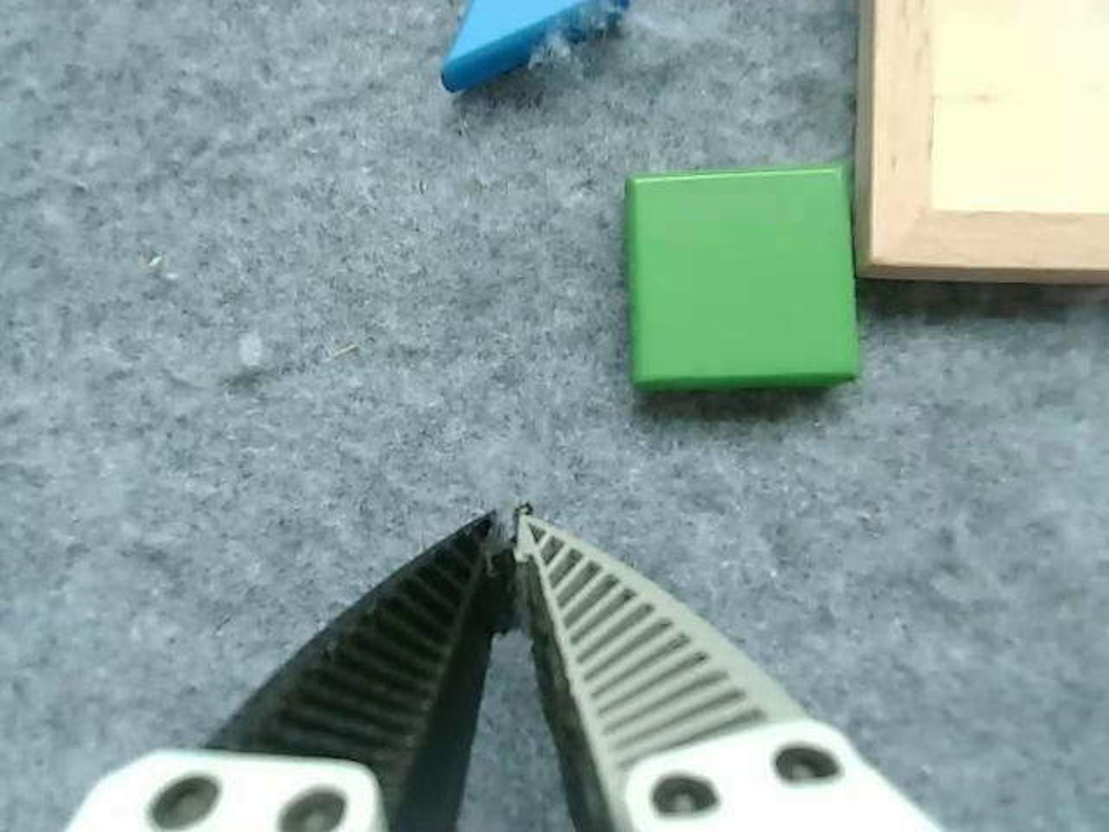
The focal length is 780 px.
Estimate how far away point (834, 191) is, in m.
0.12
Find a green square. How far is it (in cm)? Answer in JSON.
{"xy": [740, 278], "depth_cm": 12.4}
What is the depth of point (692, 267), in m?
0.12
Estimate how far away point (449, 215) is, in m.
0.14
